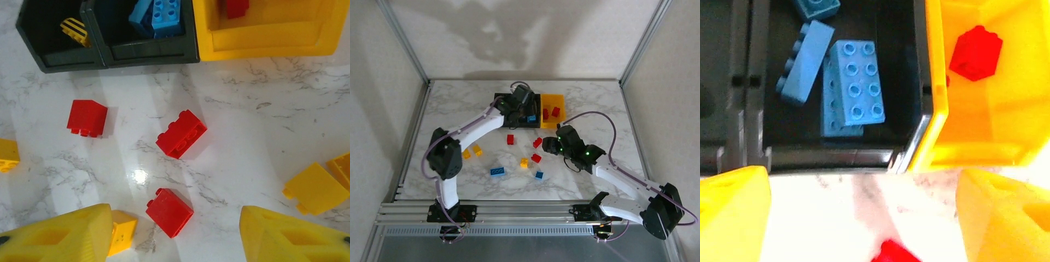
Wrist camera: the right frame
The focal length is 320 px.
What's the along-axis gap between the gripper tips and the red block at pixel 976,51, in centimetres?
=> I'd say 20.3 cm.
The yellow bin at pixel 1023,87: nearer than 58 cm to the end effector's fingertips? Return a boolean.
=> true
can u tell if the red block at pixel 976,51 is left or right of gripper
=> Right, I think.
